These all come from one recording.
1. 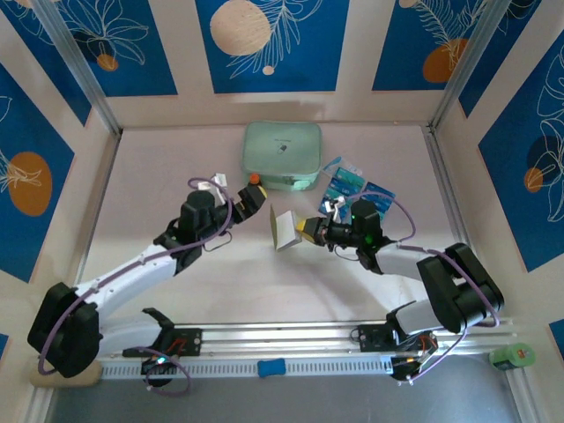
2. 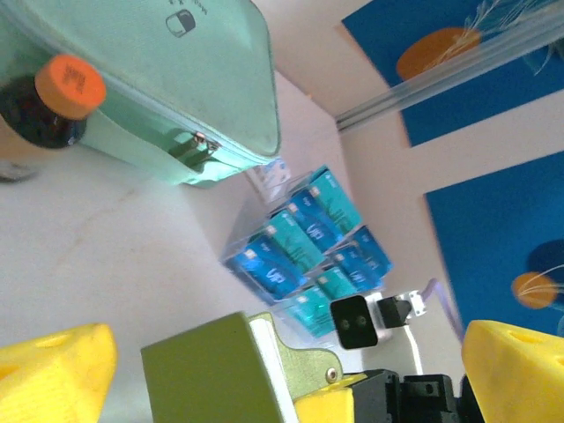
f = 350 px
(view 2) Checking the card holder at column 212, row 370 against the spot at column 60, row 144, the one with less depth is the card holder at column 212, row 370.
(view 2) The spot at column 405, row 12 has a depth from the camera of 59.3 cm.
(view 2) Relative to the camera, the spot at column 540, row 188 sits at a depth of 62.5 cm.
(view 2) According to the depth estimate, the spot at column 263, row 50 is 39.3 cm from the camera.
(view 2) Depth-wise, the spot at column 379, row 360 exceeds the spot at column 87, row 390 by 18.6 cm.
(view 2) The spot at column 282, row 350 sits 21.5 cm from the camera.
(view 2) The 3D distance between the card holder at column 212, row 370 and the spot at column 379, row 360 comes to 16.2 cm.
